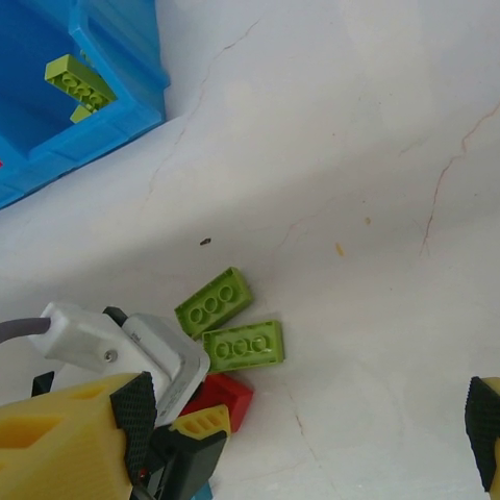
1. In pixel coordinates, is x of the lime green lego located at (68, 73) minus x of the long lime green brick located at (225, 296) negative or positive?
negative
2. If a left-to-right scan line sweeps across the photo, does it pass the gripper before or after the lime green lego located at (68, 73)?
after
